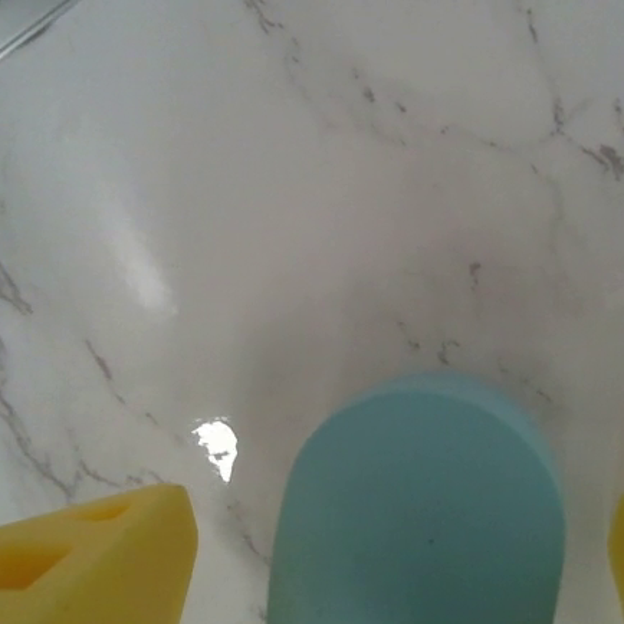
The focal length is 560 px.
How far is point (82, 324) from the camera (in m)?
0.109
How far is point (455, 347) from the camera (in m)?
0.096
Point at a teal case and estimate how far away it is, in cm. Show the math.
Pixel: (420, 539)
Edge pixels: (278, 531), (564, 531)
Apparent size = 564 - 278 = 286 px
Real size: about 3.7 cm
Distance = focal length * real size / apparent size = 560 * 3.7 / 286 = 7.2 cm
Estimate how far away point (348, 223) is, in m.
0.097
